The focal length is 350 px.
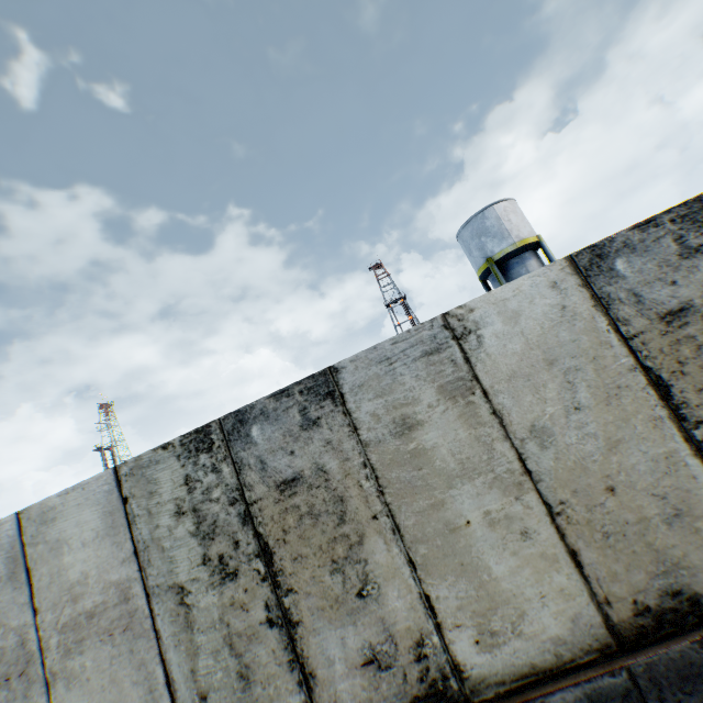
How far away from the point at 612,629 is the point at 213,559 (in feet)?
11.0

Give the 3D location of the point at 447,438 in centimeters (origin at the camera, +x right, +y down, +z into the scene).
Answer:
(85, 78, 312)

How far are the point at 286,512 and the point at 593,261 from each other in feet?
11.9

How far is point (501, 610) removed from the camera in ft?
9.27

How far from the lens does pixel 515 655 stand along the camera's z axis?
276cm

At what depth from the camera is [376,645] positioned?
2.94m

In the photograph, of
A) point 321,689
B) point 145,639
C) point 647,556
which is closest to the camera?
point 647,556

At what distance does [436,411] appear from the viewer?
318 cm

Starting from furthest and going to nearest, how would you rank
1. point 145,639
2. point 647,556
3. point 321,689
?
point 145,639, point 321,689, point 647,556

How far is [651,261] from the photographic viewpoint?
3.09 metres

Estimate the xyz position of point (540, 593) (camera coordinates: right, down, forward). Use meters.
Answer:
(1.51, 1.93, 2.80)

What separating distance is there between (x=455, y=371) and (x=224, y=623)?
309cm

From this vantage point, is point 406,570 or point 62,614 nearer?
point 406,570

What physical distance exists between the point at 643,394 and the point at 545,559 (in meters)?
1.57

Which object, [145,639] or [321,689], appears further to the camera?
[145,639]

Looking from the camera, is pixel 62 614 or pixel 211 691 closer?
pixel 211 691

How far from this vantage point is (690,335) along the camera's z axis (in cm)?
293

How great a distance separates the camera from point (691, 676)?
252cm

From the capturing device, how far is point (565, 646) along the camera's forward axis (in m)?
2.71

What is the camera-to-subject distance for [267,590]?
10.4 ft

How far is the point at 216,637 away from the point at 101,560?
1400 millimetres

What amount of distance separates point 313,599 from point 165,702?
65.1 inches

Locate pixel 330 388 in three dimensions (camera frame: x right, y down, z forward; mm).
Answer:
(-207, 355, 3391)
